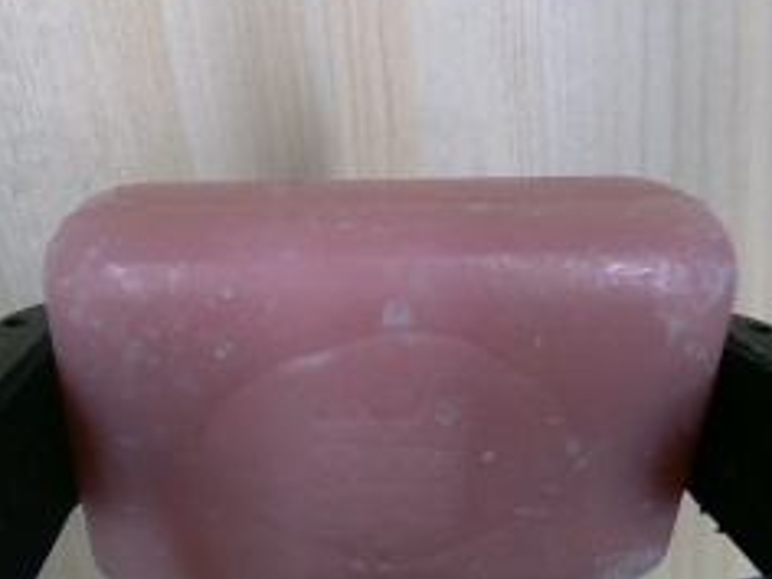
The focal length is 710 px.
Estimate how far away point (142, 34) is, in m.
0.160
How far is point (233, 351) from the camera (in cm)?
7.6
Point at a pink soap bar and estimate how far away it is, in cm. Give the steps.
Position in the image: (387, 368)
Endpoints: (65, 391), (712, 382)
Span in the image = √((712 - 65)² + (391 - 382)²) = 647 px
Physical span ≈ 7.3 cm
Distance = focal length · physical span / span in the image = 710 · 7.3 / 647 = 8.0 cm
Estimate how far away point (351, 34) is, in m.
0.163
